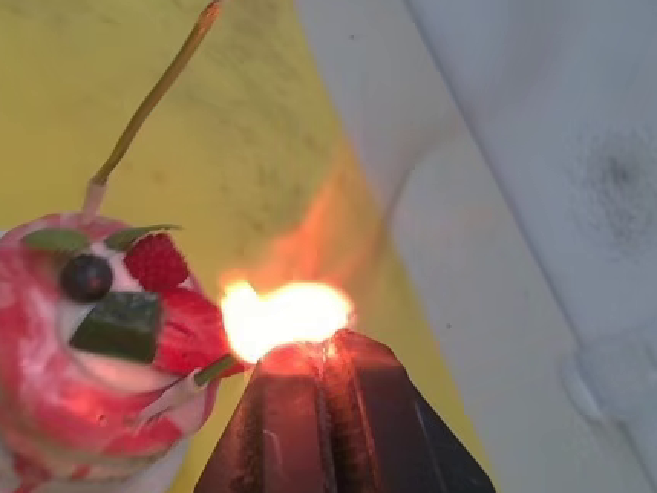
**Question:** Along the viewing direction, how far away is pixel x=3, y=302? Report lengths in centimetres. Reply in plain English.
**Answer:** The estimated depth of pixel x=3, y=302 from the camera is 15.9 cm.

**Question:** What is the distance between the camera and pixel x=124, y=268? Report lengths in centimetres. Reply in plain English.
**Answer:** Pixel x=124, y=268 is at a depth of 17.1 cm.

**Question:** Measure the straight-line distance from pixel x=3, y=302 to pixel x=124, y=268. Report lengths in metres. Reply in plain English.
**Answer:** Measured point to point, pixel x=3, y=302 and pixel x=124, y=268 are 0.035 m apart.

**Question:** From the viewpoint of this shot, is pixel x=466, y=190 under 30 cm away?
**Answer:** Nope

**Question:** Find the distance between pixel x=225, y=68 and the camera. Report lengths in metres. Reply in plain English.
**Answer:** Along the camera's viewing axis, pixel x=225, y=68 is 0.407 m out.

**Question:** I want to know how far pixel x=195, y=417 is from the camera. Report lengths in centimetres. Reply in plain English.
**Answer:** The z-distance from the camera to pixel x=195, y=417 is 18.5 cm.

